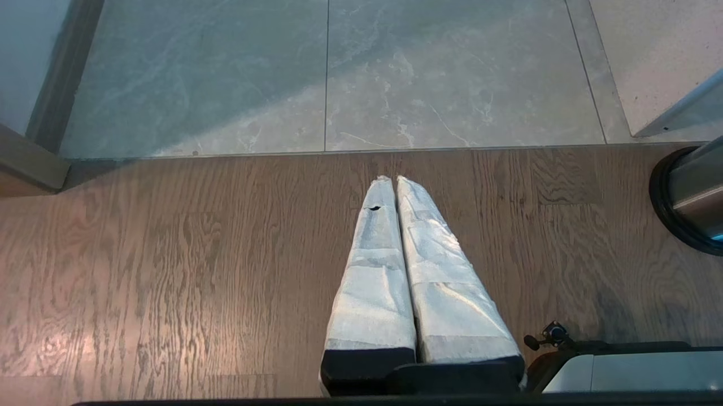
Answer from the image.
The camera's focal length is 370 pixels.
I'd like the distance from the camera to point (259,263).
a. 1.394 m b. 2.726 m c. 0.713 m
c. 0.713 m

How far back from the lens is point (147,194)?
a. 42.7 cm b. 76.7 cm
b. 76.7 cm

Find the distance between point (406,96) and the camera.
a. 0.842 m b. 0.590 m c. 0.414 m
a. 0.842 m

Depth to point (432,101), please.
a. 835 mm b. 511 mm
a. 835 mm

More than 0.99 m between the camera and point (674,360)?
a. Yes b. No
b. No

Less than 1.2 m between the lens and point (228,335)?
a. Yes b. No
a. Yes

